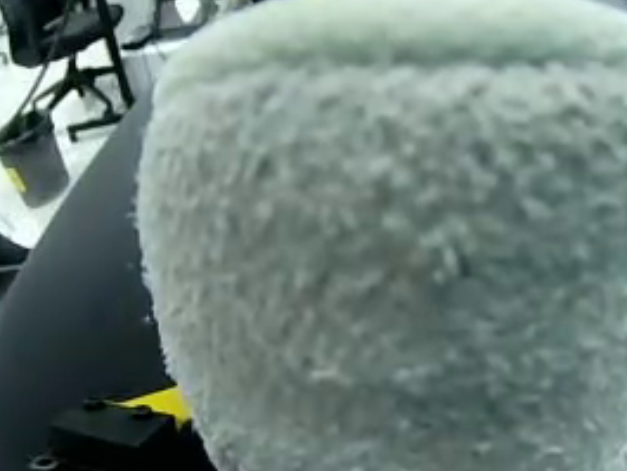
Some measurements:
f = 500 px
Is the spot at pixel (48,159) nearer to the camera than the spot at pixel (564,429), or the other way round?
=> the spot at pixel (564,429)
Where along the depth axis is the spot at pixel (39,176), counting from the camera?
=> 5.3 feet
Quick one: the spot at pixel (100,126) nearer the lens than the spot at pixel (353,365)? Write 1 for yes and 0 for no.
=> 0
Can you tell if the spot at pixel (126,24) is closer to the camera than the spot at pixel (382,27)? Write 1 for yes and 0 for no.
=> 0
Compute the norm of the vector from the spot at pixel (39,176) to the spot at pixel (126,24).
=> 2.9 feet
